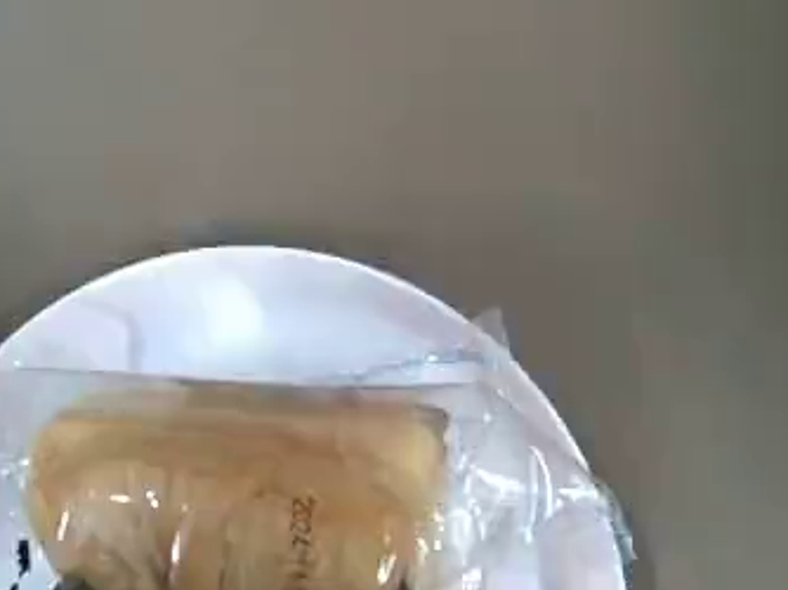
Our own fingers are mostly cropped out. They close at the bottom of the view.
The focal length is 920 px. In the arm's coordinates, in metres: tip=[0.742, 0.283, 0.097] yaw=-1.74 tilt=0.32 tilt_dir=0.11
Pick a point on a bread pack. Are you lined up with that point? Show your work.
Bread pack: pixel (234, 518)
Where the gripper would land: (245, 581)
Offset right in the image ≈ -0.001 m
Offset up in the image ≈ 0.011 m
Image right, in the arm's axes = (cos(yaw), sin(yaw)) = (cos(-1.74), sin(-1.74)) = (-0.168, -0.986)
Image up, in the arm's axes = (-sin(yaw), cos(yaw)) = (0.986, -0.168)
Move = offset right * image right + offset up * image up = -0.001 * (-0.168, -0.986) + 0.011 * (0.986, -0.168) = (0.011, -0.001) m
New position = tip + move = (0.742, 0.283) + (0.011, -0.001) = (0.753, 0.282) m
Distance to move = sqrt(0.011^2 + (-0.001)^2) = 0.011 m
Lined up (within 0.02 m)? 0.011 < 0.02, so yes
